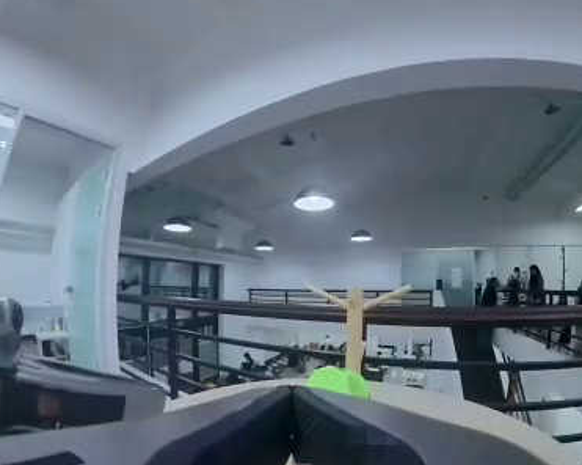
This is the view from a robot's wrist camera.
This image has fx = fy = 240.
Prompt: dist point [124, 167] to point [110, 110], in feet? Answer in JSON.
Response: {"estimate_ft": 2.0}

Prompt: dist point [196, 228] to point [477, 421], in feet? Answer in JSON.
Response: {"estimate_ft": 16.5}

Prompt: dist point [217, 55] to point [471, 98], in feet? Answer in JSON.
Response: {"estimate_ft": 9.9}

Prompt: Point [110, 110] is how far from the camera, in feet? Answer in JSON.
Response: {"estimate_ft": 6.2}

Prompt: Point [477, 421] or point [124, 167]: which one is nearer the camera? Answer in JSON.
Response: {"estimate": "point [477, 421]"}

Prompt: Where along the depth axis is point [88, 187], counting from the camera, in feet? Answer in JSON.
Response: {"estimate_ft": 5.7}

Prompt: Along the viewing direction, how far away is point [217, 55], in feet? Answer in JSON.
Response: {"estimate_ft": 6.1}

